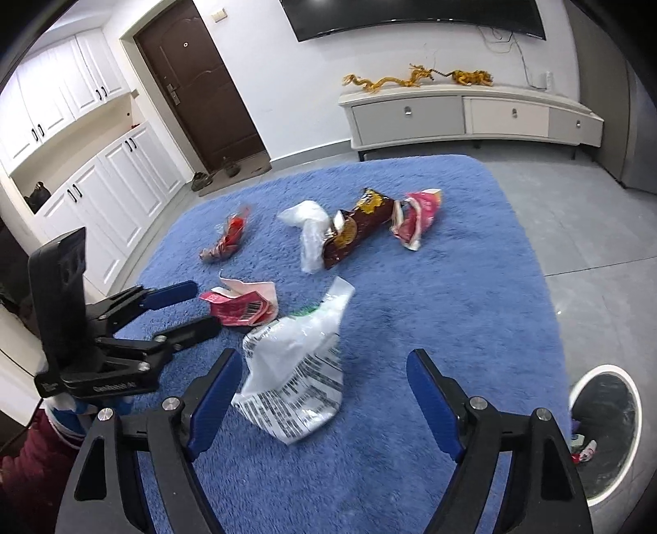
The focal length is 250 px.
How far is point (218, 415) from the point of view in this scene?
0.08 m

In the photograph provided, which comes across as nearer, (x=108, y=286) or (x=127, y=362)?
(x=127, y=362)

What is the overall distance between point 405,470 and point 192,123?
2.69 m

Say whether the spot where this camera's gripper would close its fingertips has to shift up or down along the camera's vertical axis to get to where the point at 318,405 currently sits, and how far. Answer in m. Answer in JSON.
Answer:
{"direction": "down", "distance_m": 0.037}

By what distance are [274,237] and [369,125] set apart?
1.12m

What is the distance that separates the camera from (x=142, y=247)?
5.399 feet

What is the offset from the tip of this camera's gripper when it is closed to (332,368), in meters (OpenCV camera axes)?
(0.003, 0.012, 0.015)

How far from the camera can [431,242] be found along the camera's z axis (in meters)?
0.21

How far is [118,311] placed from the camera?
0.16 meters

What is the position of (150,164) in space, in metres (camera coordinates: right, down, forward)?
(-1.554, -1.085, 1.655)

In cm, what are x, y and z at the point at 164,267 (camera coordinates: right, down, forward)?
(-26.1, -3.0, 35.0)

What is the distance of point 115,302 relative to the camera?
172mm

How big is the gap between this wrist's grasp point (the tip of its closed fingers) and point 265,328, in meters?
0.04

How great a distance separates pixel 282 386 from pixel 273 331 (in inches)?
1.39

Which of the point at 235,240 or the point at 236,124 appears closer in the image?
the point at 235,240

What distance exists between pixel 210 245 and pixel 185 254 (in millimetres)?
54

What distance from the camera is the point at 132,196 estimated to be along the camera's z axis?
1512 millimetres

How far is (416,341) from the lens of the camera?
16.3cm

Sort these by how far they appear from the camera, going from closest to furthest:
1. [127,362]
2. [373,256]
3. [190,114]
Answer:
[127,362] < [373,256] < [190,114]

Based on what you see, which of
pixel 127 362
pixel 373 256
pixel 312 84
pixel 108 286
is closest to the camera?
pixel 127 362

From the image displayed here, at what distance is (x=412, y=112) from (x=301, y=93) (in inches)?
26.40

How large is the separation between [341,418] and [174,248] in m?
0.39

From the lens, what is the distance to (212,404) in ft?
0.25

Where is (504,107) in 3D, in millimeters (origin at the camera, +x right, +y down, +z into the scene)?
(952, -943, 818)

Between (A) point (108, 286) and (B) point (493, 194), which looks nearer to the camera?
(B) point (493, 194)

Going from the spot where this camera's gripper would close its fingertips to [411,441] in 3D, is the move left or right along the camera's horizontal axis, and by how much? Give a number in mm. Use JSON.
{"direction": "right", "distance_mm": 51}

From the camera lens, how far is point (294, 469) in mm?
132
